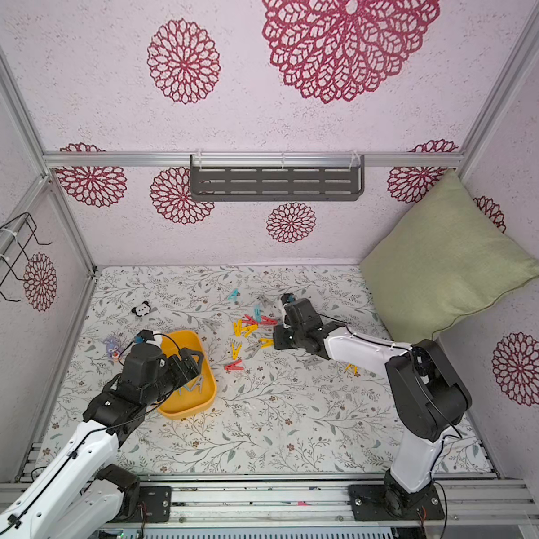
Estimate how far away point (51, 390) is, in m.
0.982
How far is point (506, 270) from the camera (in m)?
0.754
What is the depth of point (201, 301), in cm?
114.0
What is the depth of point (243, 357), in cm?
100.6
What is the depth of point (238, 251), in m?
1.240
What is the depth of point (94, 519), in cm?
57.6
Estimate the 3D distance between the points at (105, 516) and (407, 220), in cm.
110.7
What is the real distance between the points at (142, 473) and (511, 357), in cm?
94.9
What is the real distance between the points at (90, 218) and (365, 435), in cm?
105.5
